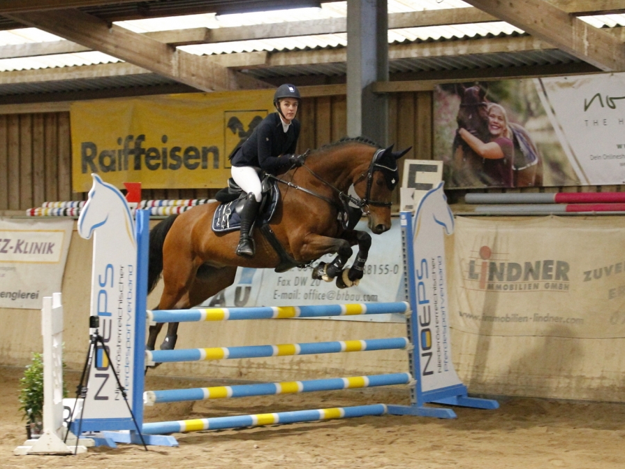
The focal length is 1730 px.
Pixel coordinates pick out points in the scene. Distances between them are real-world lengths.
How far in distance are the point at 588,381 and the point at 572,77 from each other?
419cm

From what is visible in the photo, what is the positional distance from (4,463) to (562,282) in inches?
222

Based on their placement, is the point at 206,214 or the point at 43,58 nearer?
the point at 206,214

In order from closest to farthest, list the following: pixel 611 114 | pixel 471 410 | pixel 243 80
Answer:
1. pixel 471 410
2. pixel 611 114
3. pixel 243 80

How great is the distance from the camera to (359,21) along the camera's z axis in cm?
1629

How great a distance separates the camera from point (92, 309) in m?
9.71

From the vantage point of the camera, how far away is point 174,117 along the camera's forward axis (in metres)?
19.8

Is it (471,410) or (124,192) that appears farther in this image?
(124,192)

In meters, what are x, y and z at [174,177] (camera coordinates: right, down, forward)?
(-1.59, -0.66, 20.00)

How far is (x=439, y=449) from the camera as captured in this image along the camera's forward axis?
9672mm

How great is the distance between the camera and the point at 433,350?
39.4 feet

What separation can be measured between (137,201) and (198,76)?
11.4 meters

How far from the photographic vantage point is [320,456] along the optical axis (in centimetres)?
932

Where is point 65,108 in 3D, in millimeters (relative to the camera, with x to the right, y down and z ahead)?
(-3057, -1555, 21360)

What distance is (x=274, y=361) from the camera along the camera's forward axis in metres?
15.1

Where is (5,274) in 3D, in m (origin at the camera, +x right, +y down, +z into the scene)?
(-3.20, 0.41, 17.97)

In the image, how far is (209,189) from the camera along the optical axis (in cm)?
2011

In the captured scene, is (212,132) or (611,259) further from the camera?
(212,132)

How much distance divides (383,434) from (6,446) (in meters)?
2.29

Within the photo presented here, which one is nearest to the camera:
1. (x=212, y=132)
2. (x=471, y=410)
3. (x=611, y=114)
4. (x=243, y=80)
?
(x=471, y=410)

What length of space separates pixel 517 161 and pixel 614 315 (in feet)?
13.4

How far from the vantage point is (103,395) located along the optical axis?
9.69 metres

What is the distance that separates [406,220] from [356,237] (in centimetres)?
55
